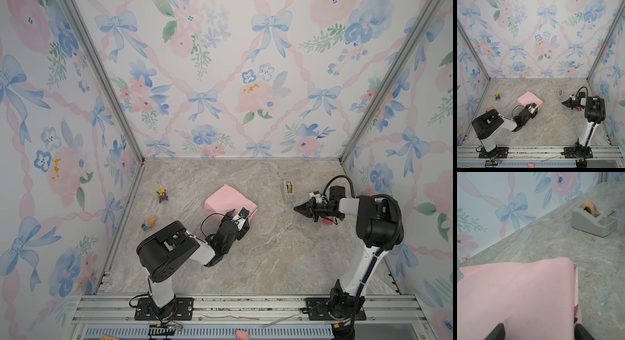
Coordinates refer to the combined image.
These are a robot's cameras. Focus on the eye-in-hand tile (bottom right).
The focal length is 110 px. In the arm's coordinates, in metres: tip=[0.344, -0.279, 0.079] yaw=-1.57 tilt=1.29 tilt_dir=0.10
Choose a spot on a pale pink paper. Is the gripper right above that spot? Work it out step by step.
Pale pink paper: pixel (514, 294)
Spot straight below the gripper: (540, 329)
Offset right in the picture: about -0.030 m
Offset up in the picture: about 0.038 m
Picture right, in the arm's axes = (cos(yaw), sin(yaw)) = (cos(-1.57), sin(-1.57)) = (0.001, -1.000)
Picture up, in the arm's axes = (-sin(yaw), cos(yaw)) = (1.000, 0.001)
Move = offset right * picture right + offset up * picture up = -0.030 * (0.001, -1.000) + 0.038 * (1.000, 0.001) = (0.038, 0.030) m
New position = tip + move = (0.344, -0.279) + (0.038, 0.030) = (0.382, -0.249) m
Distance to move = sqrt(0.038^2 + 0.030^2) = 0.048 m
Lined up (within 0.02 m)? 0.048 >= 0.02, so no
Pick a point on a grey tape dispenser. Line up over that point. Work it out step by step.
Grey tape dispenser: pixel (594, 220)
Spot straight below the gripper: (540, 329)
Offset right in the picture: about 0.133 m
Offset up in the picture: about 0.239 m
Picture right, in the arm's axes = (cos(yaw), sin(yaw)) = (cos(-1.57), sin(-1.57)) = (0.001, -1.000)
Picture up, in the arm's axes = (-sin(yaw), cos(yaw)) = (1.000, 0.001)
Move = offset right * picture right + offset up * picture up = 0.133 * (0.001, -1.000) + 0.239 * (1.000, 0.001) = (0.239, -0.133) m
New position = tip + move = (0.344, -0.279) + (0.239, -0.133) = (0.583, -0.412) m
Distance to move = sqrt(0.239^2 + (-0.133)^2) = 0.274 m
Lined up before moving (within 0.02 m)? 0.274 >= 0.02, so no
